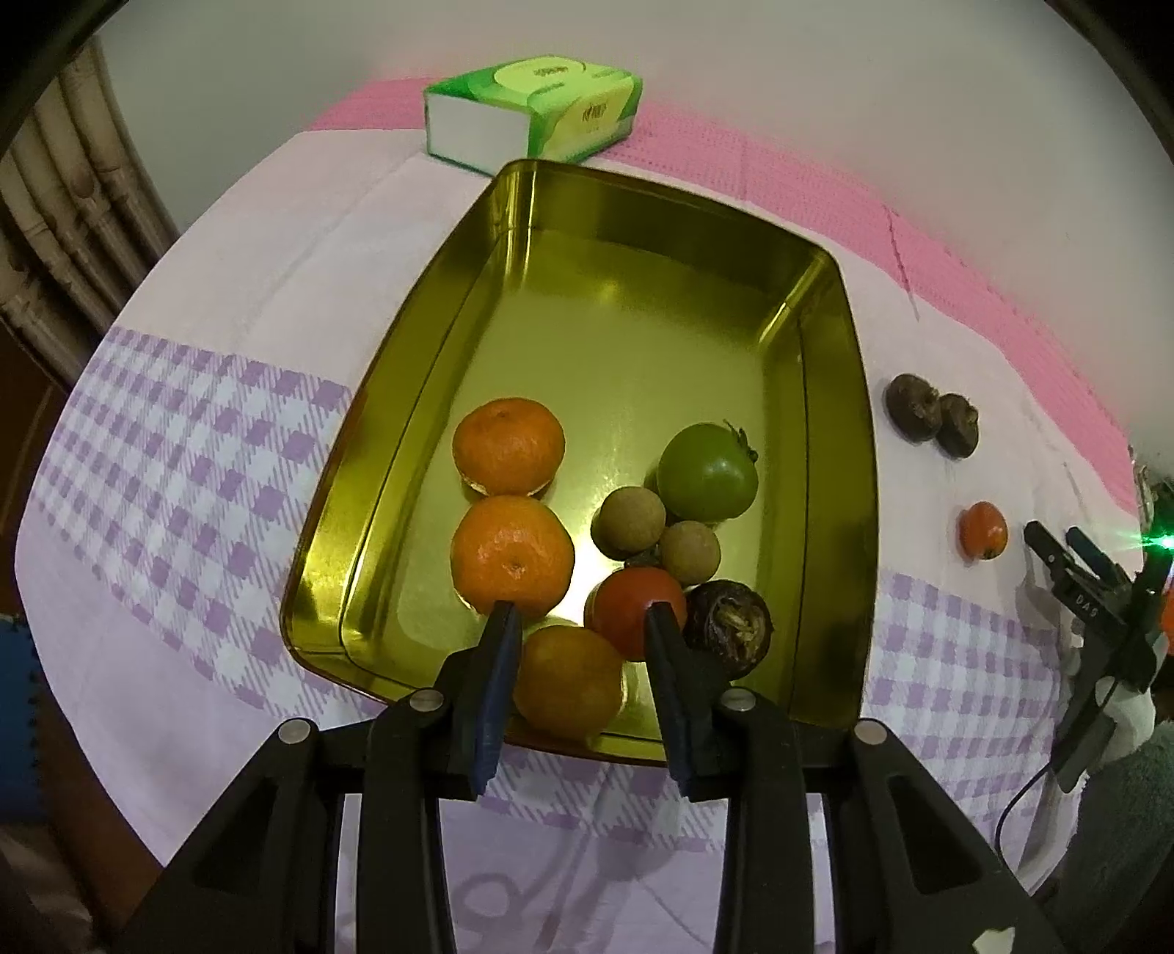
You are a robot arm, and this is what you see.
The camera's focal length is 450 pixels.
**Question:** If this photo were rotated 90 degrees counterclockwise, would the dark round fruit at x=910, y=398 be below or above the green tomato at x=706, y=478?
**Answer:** above

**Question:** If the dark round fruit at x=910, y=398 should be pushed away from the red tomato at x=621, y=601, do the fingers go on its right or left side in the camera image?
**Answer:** left

